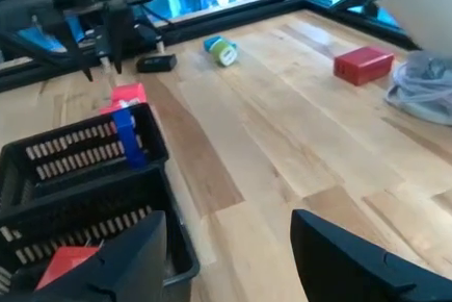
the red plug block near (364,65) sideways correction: Right 183 mm.
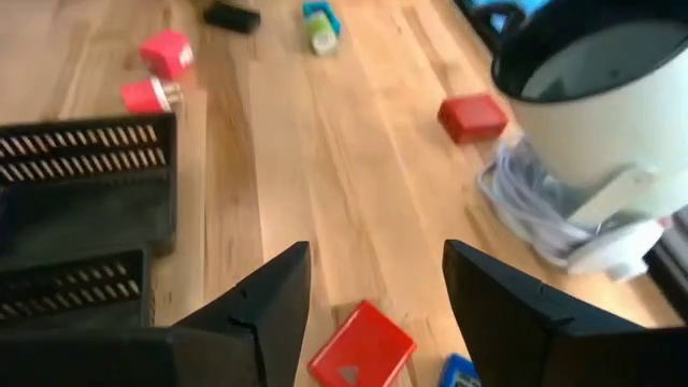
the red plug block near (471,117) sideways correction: Right 109 mm.
